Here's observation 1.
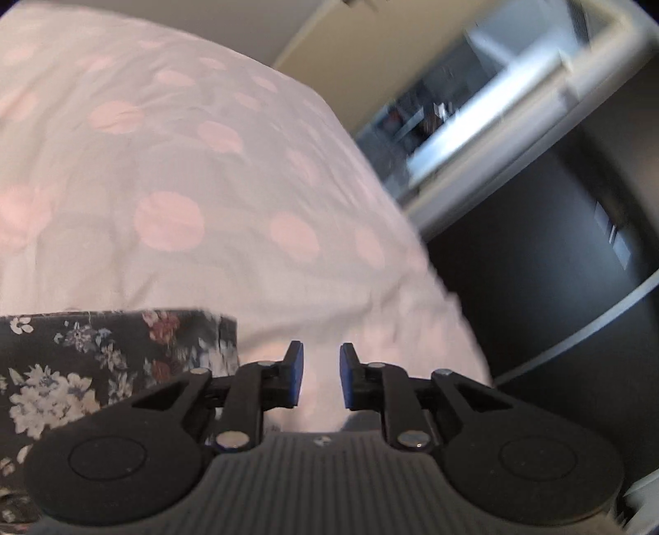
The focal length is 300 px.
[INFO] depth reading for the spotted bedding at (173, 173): 28.2 centimeters
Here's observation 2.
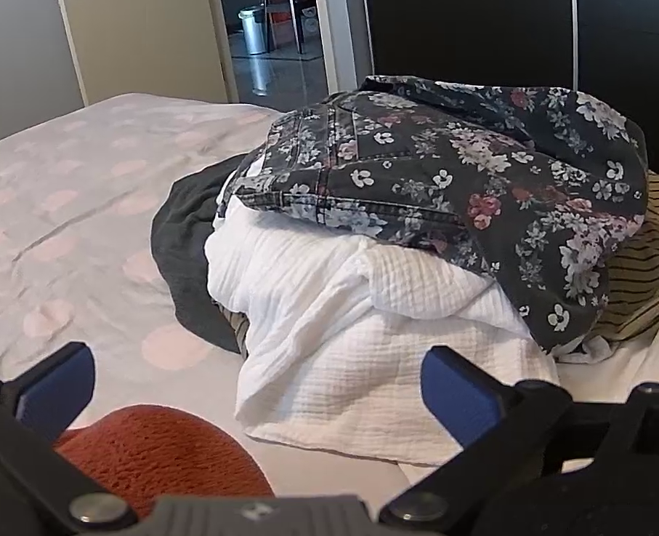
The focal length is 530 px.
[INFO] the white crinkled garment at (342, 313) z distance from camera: 46.3 centimeters
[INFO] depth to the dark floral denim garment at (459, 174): 47.1 centimeters
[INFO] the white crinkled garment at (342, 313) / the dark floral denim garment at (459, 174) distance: 15.9 centimeters
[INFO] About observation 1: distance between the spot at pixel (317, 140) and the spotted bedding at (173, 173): 36.3 centimeters
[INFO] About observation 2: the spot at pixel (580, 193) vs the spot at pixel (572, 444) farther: The spot at pixel (580, 193)
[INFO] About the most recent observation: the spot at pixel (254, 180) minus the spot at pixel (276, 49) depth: -357.2 centimeters
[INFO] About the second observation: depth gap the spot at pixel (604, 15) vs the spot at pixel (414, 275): 85.2 centimeters
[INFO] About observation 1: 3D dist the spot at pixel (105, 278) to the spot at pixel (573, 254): 152.8 centimeters
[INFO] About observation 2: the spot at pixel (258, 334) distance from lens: 50.1 centimeters
